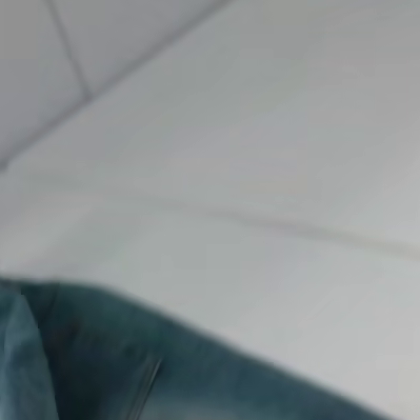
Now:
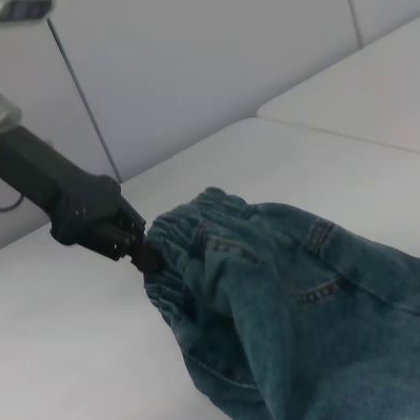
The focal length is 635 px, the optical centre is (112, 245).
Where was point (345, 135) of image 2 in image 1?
[76, 183]
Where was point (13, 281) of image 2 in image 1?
out of view
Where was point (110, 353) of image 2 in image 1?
out of view
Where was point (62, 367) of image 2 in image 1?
out of view
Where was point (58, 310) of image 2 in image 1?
out of view
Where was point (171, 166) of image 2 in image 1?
out of view
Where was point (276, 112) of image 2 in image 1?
[25, 165]
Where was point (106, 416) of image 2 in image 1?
out of view
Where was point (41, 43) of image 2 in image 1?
out of view
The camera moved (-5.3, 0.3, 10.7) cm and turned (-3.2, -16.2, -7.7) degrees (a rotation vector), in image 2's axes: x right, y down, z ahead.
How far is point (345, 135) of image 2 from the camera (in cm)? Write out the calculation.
Same point in image 1: (76, 183)
Lens distortion: small
Without the rotation = (76, 183) rotated by (3.2, 16.2, 7.7) degrees = (270, 153)
Parallax in x = 270 - 345 = -75 px
Pixels from centre = 270 - 112 = 158 px
Depth = (focal length * move right - pixels from centre * move ahead) / parallax = (635 * (-5.3) - 158 * 10.7) / (-75) = (-3365.5 - 1690.6) / (-75) = -5056.1 / (-75) = 67.4 cm
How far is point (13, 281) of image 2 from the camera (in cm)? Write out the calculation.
Same point in image 1: out of view, so can't triangulate
Depth by eye ≈ 71.5 cm
